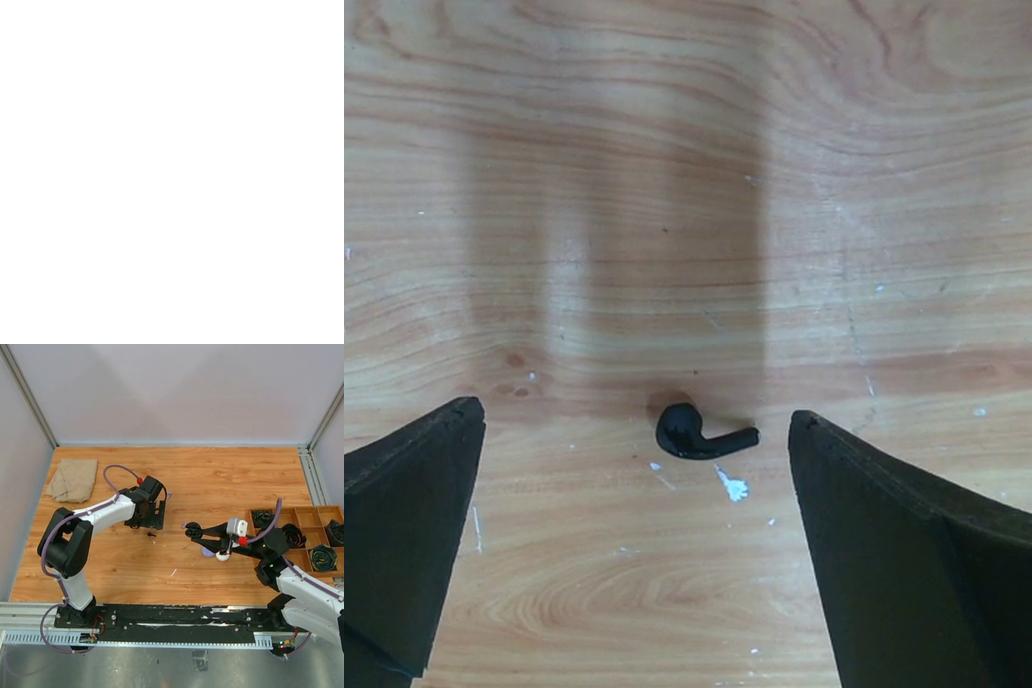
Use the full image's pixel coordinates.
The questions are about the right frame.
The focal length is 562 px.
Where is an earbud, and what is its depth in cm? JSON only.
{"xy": [695, 436], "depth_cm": 17.9}
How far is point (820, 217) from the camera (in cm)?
14.9
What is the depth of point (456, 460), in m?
0.131
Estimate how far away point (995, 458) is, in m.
0.182
